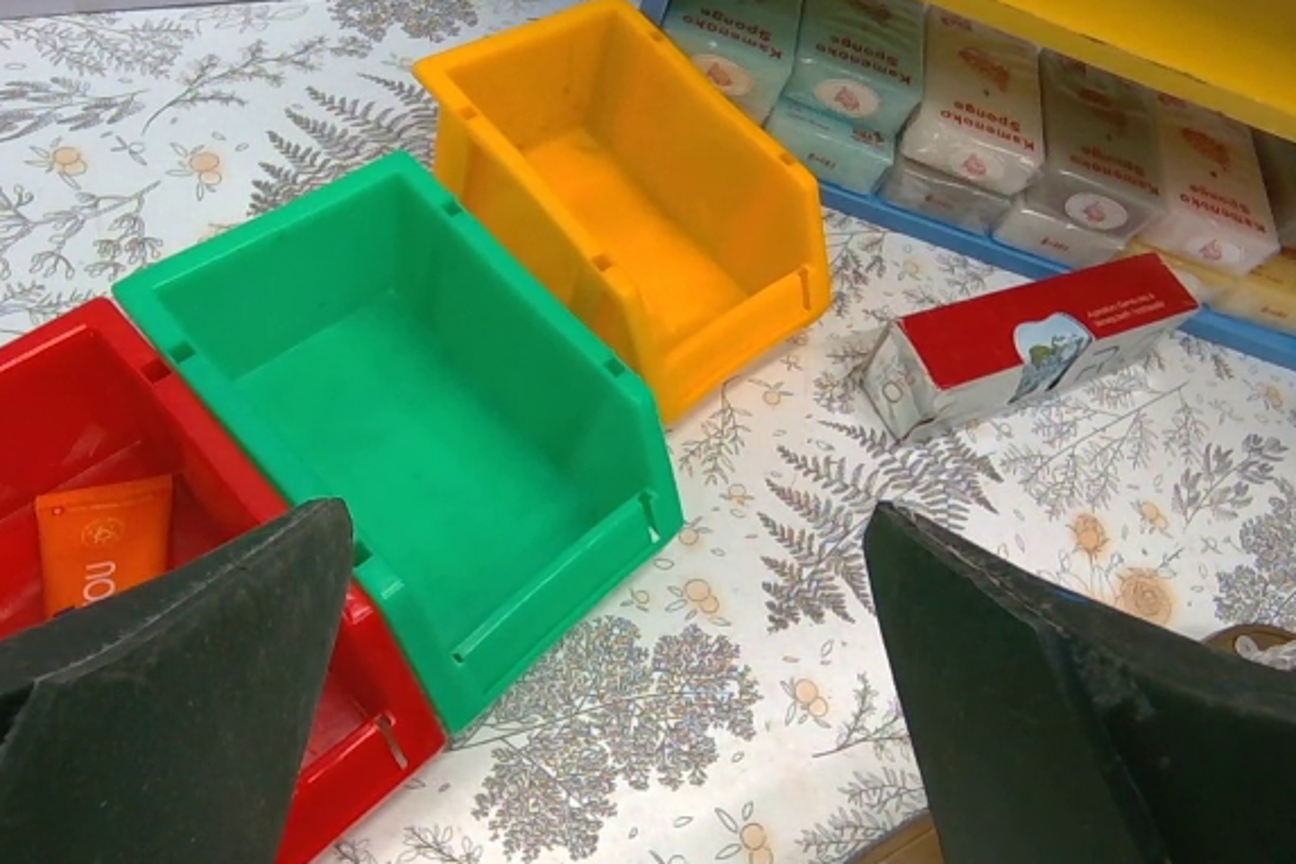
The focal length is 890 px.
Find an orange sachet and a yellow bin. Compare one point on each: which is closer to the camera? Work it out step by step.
Orange sachet: pixel (100, 534), depth ≈ 31.1 cm
Yellow bin: pixel (652, 206), depth ≈ 46.5 cm
Compare the depths: 31.1 < 46.5
Answer: orange sachet
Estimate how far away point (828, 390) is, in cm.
44.1
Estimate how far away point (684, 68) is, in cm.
41.0
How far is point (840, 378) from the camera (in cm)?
44.6
